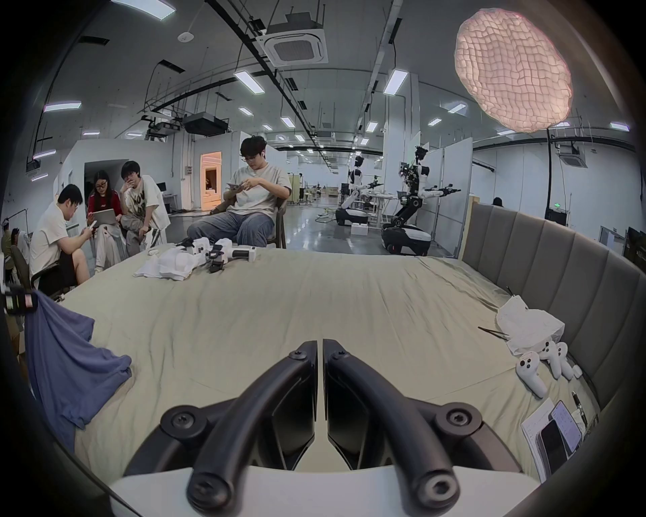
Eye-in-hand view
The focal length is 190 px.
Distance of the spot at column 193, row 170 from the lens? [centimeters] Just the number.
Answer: 588.4
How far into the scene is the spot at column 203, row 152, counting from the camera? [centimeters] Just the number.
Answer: 571.7
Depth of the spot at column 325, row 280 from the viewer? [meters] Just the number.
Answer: 0.685
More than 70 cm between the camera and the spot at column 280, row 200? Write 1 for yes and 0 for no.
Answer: 1
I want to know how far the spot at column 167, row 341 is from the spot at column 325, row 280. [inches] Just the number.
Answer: 21.1
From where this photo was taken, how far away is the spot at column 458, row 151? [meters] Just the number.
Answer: 2.083
